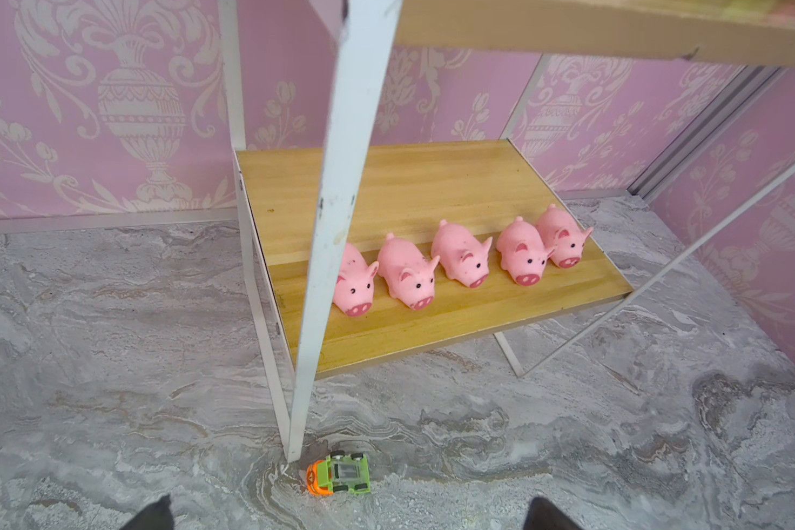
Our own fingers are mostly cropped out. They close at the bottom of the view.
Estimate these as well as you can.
Moving straight along its axis, the tool tip reaches the level of the pink pig located at column 462, row 254 after 18.1 centimeters.
To grasp the pink pig located at column 462, row 254, the jaws have to slide right.
In the end effector frame, the vertical misalignment between the approach axis and the pink pig located at column 462, row 254 is 0.6 centimeters up.
